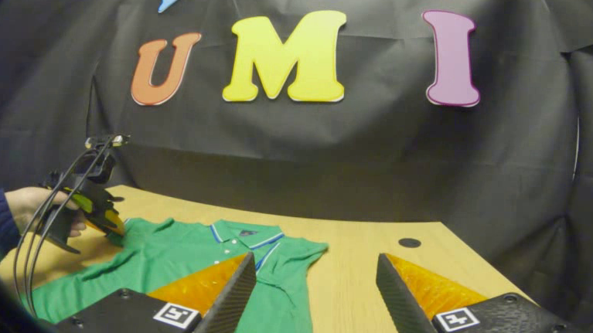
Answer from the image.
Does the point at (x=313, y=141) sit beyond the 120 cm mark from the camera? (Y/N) N
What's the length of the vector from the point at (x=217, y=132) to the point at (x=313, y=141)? 28.0 cm
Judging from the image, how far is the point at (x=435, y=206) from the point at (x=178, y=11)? 118.7 cm
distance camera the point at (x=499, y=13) 40.7 cm
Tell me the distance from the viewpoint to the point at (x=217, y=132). 67.6 cm
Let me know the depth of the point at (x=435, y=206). 58.2 cm
